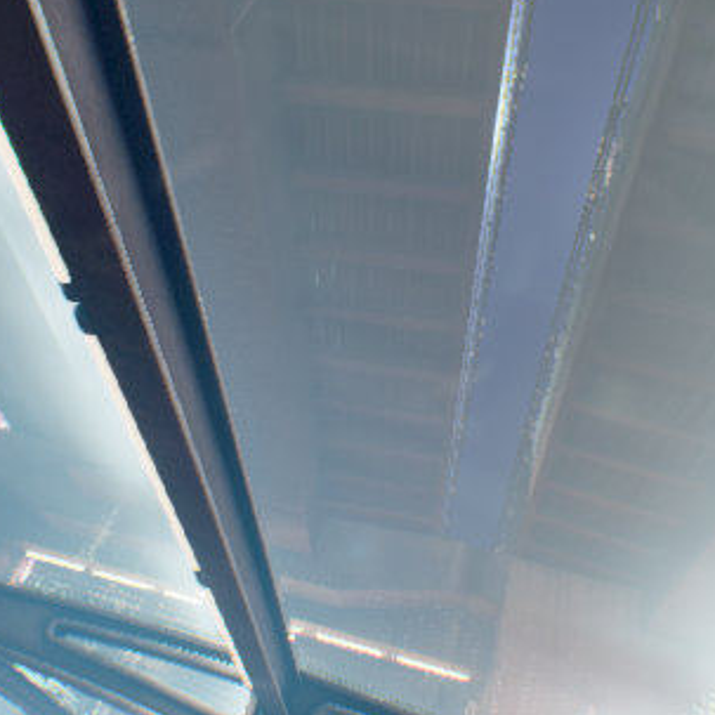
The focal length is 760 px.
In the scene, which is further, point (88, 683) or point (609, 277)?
point (609, 277)

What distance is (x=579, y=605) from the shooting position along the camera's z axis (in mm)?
21310

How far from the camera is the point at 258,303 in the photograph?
1389cm

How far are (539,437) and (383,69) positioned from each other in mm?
11616

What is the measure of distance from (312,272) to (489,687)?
40.6ft

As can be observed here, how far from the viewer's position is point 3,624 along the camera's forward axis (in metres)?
6.53

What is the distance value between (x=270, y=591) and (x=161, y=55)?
800 centimetres

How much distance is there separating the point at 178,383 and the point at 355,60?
31.9ft

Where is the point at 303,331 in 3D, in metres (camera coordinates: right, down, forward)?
(-1.19, -0.63, 16.36)

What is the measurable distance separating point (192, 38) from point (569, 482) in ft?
45.9

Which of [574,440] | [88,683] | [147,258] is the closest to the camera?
[147,258]

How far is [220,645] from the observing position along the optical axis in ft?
20.8

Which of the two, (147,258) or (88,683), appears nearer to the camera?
(147,258)

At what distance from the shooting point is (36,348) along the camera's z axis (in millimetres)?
17505

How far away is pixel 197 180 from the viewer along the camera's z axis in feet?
38.6

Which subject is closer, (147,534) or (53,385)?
(53,385)

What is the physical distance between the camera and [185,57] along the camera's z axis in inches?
391

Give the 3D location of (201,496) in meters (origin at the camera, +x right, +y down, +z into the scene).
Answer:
(-0.63, 0.54, 3.08)

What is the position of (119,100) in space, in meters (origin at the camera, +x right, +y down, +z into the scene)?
(-0.62, -0.68, 1.91)

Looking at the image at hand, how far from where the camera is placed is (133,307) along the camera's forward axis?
7.02 ft

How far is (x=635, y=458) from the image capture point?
17435 mm

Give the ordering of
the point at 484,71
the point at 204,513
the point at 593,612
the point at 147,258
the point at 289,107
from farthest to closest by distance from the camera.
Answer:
the point at 593,612 → the point at 289,107 → the point at 484,71 → the point at 204,513 → the point at 147,258

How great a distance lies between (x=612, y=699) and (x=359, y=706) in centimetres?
1628
